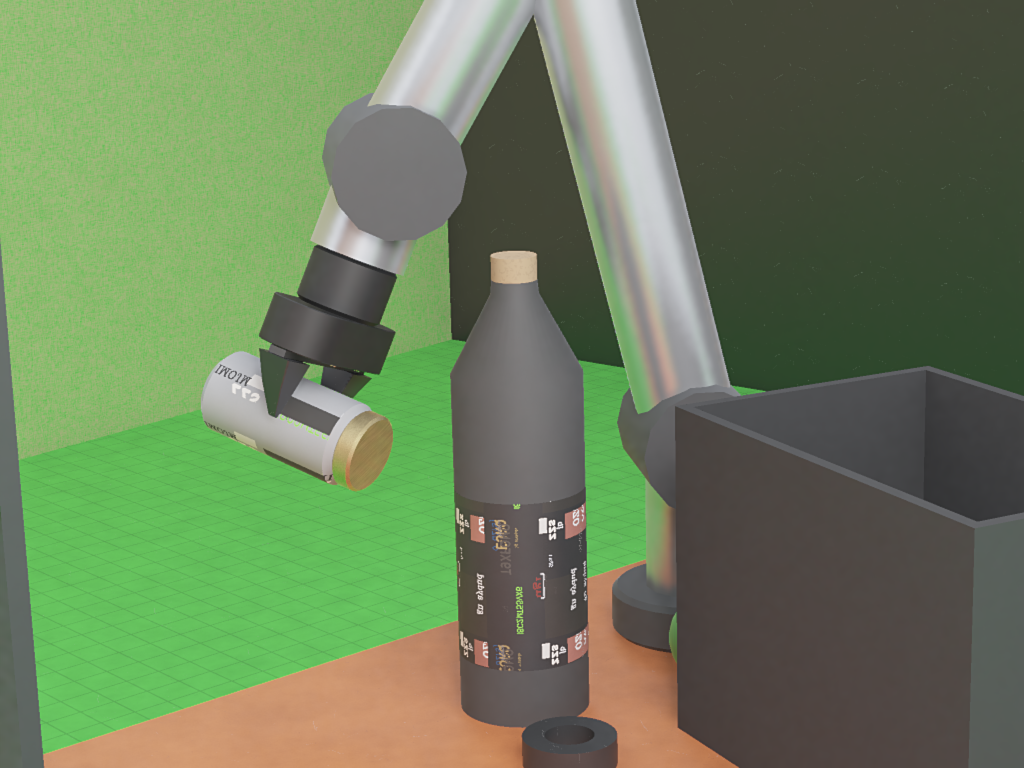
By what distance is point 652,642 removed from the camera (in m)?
1.581

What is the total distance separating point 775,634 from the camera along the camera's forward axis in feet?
4.338

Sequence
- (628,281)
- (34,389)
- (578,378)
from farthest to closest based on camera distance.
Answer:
(34,389) > (628,281) > (578,378)

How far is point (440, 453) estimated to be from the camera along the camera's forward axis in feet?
14.309

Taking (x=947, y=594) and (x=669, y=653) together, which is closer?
(x=947, y=594)

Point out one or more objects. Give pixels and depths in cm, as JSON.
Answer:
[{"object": "bottle", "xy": [520, 508], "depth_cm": 141.7}, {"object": "jar", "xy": [302, 427], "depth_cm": 151.2}]

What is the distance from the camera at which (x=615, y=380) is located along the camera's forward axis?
4.912m

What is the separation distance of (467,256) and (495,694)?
3854 mm

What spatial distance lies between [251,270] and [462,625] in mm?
3418

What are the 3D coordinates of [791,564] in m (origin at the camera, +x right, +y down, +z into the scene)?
(0.166, 0.107, 1.296)

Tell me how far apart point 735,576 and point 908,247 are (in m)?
3.219

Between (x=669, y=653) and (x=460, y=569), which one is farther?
(x=669, y=653)

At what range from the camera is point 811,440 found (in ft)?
4.721

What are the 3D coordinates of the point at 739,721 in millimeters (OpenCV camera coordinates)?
(143, 212, 1374)

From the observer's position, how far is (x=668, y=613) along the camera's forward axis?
157.0cm

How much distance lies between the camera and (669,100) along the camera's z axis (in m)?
4.792

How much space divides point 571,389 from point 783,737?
10.29 inches

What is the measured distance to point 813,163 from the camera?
4585mm
